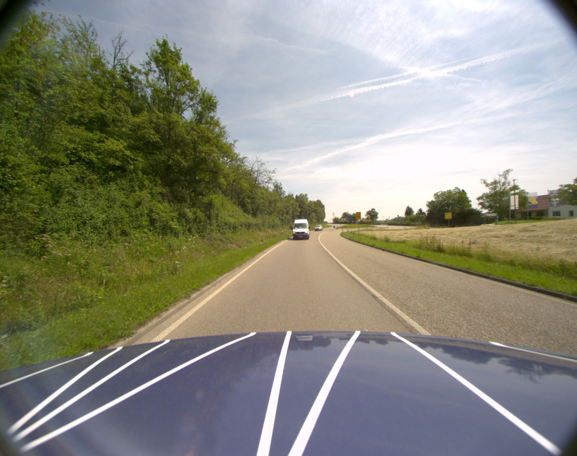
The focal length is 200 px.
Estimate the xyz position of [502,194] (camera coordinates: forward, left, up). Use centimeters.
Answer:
(5202, -5463, 928)

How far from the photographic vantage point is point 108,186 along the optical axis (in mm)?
8986

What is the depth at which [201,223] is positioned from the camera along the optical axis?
13517mm

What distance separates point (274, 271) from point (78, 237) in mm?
6384

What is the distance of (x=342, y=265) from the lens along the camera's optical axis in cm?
875

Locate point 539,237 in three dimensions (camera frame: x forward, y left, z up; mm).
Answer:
(10381, -12793, -359)

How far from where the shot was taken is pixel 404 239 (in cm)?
1807

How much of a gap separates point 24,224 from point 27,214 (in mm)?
468

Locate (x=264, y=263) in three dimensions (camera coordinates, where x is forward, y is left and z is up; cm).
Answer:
(975, 119, -159)

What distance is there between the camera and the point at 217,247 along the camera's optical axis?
529 inches

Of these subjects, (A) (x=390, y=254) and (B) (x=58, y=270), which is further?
(A) (x=390, y=254)

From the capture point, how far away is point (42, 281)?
14.0 feet

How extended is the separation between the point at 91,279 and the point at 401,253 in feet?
42.4

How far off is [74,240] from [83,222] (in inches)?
27.2

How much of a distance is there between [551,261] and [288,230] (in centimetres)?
4017

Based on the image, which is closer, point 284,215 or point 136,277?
point 136,277

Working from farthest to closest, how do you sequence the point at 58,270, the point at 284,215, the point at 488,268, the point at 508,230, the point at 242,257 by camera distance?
the point at 284,215
the point at 508,230
the point at 242,257
the point at 488,268
the point at 58,270

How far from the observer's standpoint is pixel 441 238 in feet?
49.4

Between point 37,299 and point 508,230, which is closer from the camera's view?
point 37,299

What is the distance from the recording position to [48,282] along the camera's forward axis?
4.53 metres

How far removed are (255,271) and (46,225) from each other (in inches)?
236

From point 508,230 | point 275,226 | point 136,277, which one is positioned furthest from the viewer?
point 275,226

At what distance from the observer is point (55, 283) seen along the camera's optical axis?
4677mm
